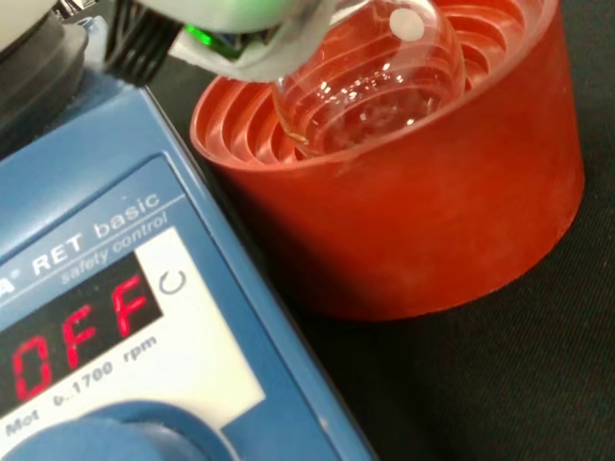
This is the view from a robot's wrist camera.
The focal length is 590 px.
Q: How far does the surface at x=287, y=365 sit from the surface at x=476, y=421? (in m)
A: 0.048 metres
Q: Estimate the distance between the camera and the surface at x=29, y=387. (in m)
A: 0.099 metres
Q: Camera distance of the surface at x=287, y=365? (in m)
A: 0.090 metres
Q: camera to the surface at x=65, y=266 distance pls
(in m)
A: 0.112 metres
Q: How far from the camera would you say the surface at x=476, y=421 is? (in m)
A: 0.116 metres
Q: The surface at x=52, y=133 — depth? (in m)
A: 0.133 metres
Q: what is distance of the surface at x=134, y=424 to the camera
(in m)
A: 0.079 metres
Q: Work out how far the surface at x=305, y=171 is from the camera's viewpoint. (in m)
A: 0.117 metres
